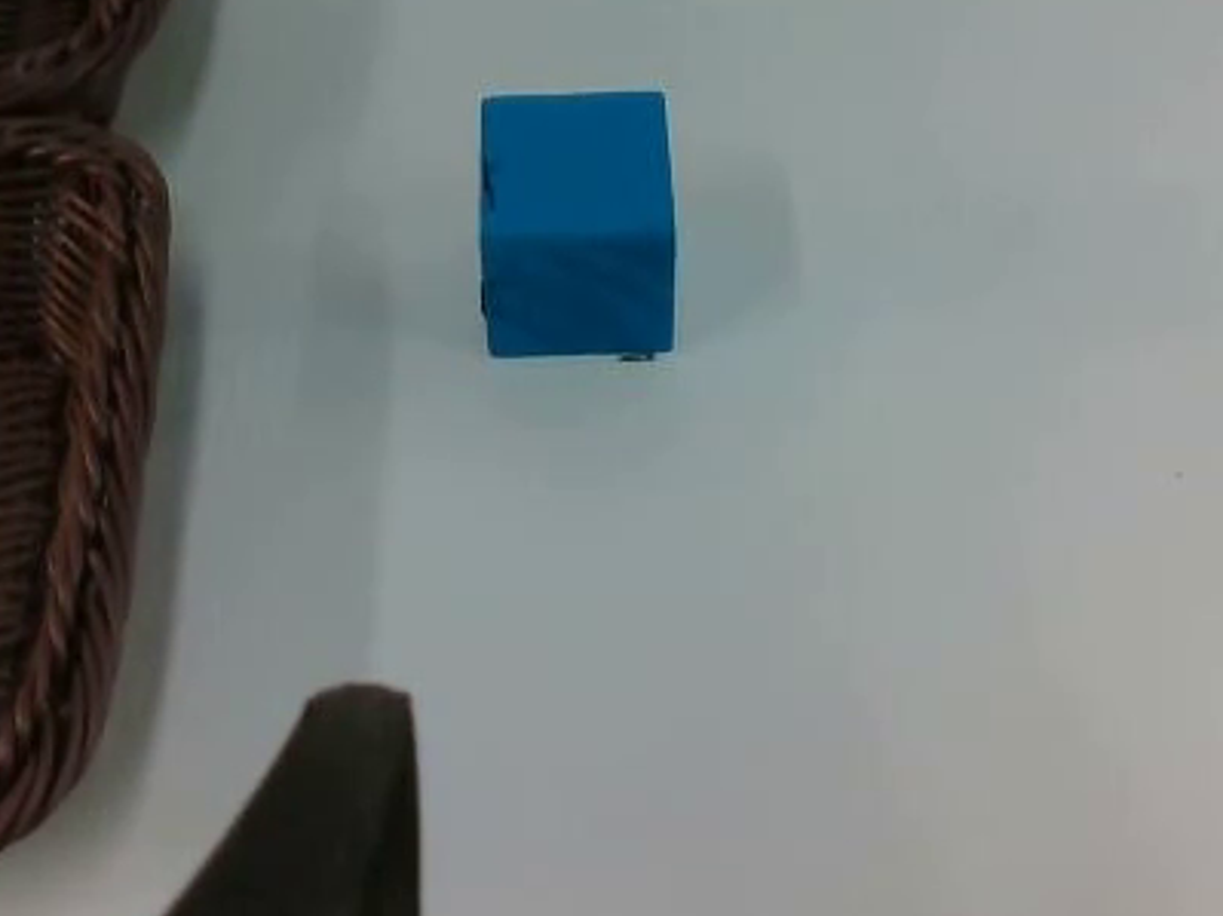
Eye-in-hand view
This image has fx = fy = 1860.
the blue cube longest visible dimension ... 0.07 metres
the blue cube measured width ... 0.05 metres
